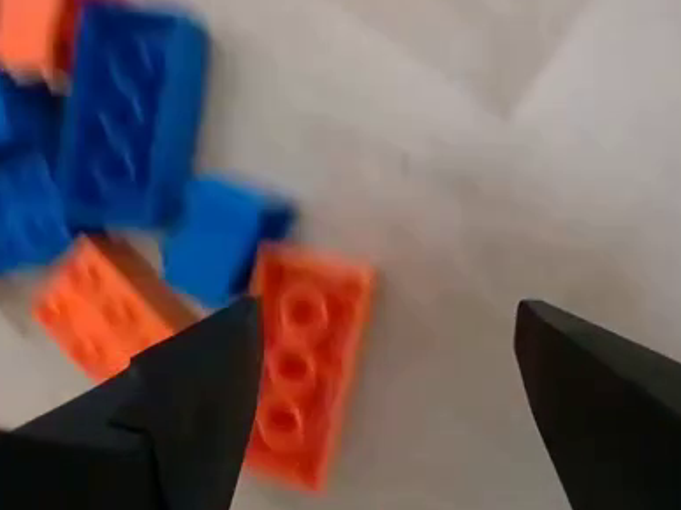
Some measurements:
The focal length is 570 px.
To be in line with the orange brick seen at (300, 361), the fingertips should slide 2.4 cm left.
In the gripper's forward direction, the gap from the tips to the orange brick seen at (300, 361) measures 3.9 cm.
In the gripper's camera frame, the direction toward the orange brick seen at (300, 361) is down.
